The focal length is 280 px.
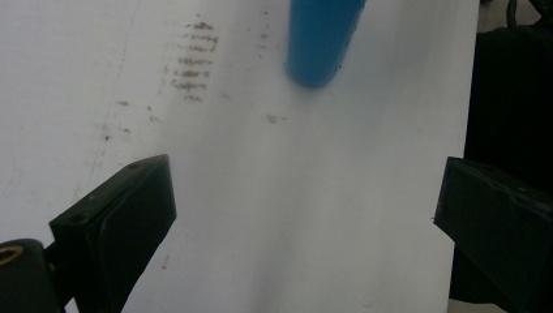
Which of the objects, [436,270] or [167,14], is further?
[167,14]

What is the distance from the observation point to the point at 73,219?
62mm

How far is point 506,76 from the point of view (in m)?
0.362

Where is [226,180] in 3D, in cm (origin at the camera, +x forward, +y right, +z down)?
(22.8, -4.1, 1.9)

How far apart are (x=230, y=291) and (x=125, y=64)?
20.7 cm

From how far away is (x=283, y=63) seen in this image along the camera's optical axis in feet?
0.801

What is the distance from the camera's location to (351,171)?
231 millimetres

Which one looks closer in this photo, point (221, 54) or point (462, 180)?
point (462, 180)

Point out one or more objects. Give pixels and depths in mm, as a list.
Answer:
- bottle (320, 39): 177 mm

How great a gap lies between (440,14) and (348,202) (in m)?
0.190

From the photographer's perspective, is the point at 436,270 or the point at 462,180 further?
the point at 436,270

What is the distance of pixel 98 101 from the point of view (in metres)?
0.237

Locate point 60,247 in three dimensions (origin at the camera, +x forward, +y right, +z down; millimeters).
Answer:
(61, -47, 20)

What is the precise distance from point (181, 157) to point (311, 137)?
107mm

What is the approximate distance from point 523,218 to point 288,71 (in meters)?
0.199

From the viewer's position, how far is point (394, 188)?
23.0 centimetres

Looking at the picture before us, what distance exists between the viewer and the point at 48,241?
220 mm

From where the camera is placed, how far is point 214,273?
21.8cm
